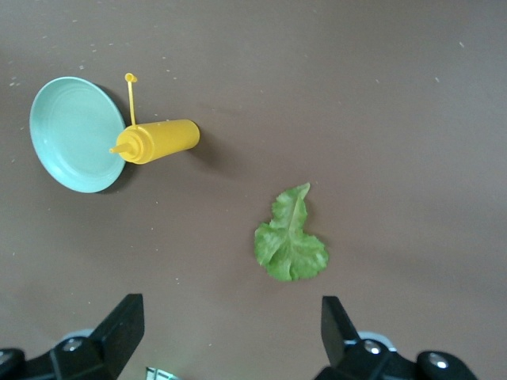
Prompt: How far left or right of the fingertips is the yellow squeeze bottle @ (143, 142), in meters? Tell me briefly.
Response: Around 0.118 m to the left.

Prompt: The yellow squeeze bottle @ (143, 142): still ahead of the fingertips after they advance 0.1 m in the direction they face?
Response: yes

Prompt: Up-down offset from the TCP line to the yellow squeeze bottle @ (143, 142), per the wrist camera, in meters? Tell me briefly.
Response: Should be 0.093 m up.

